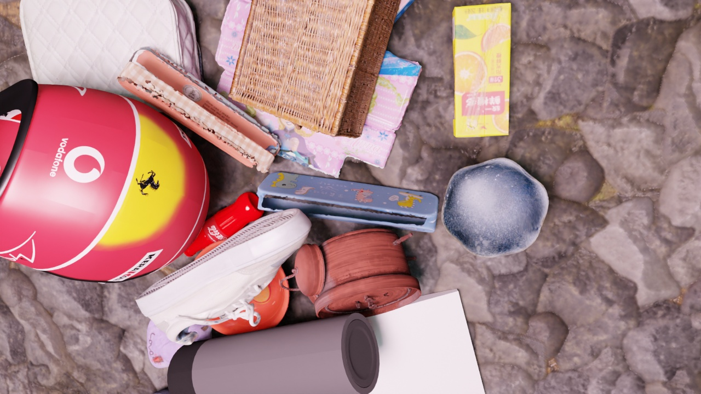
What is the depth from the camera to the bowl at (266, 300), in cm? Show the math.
Edge pixels: (200, 251), (280, 321)
True size parallel to the image plane ≈ 13.5 cm
Size in the image = √((280 − 200)² + (321 − 251)²) = 106 px
Focal length ≈ 500 px
Distance = focal length × true size ÷ size in the image = 500 × 13.5 ÷ 106 = 63.7 cm
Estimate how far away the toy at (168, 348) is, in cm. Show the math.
Edge pixels: (146, 337), (210, 337)
True size parallel to the image plane ≈ 8.6 cm
Size in the image = 210 − 146 = 64 px
Distance = focal length × true size ÷ size in the image = 500 × 8.6 ÷ 64 = 67.2 cm
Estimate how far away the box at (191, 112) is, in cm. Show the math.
Edge pixels: (128, 61), (274, 159)
True size parallel to the image plane ≈ 19.5 cm
Size in the image = √((274 − 128)² + (159 − 61)²) = 176 px
Distance = focal length × true size ÷ size in the image = 500 × 19.5 ÷ 176 = 55.4 cm
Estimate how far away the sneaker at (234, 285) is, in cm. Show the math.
Edge pixels: (151, 321), (310, 221)
True size parallel to the image plane ≈ 21.2 cm
Size in the image = √((310 − 151)² + (321 − 221)²) = 188 px
Distance = focal length × true size ÷ size in the image = 500 × 21.2 ÷ 188 = 56.4 cm
